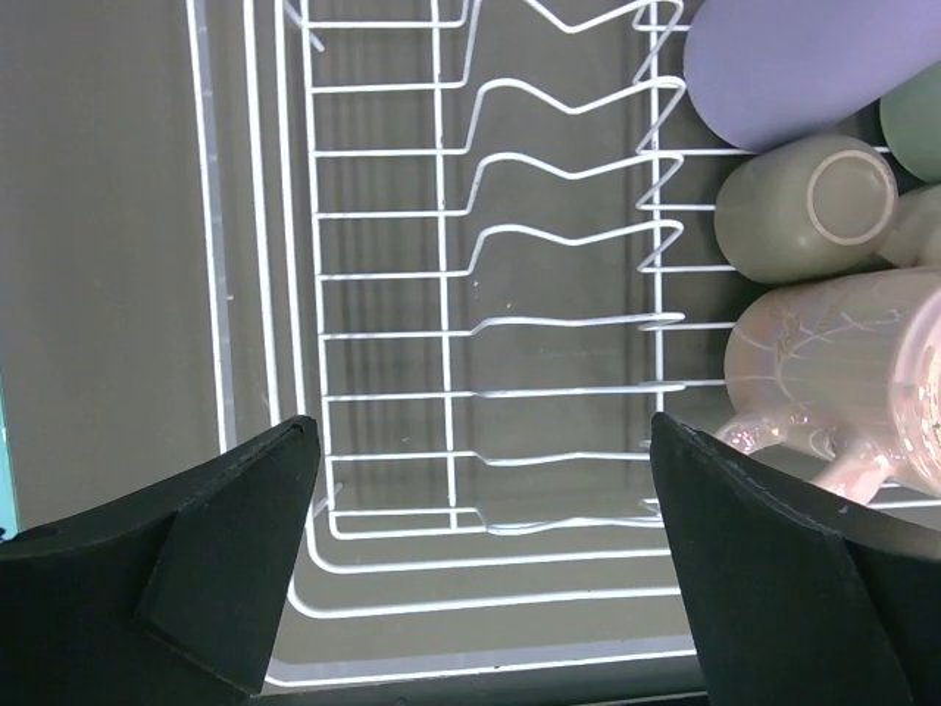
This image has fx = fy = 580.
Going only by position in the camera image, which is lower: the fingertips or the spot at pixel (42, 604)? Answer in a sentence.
The spot at pixel (42, 604) is lower in the camera image.

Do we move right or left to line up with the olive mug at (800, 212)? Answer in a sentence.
Relative to the gripper, the olive mug at (800, 212) is on the right.

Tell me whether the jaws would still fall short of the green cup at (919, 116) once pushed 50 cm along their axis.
No.

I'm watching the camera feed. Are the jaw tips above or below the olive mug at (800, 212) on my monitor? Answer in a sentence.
The jaw tips appear below the olive mug at (800, 212) in the image.

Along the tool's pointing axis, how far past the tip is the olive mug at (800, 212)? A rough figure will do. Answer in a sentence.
The along-axis distance from the fingertips to the olive mug at (800, 212) works out to 12 cm.

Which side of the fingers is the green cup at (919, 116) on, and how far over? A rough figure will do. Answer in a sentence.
In the left-right direction, the green cup at (919, 116) is displaced from the claw by 21 cm right.

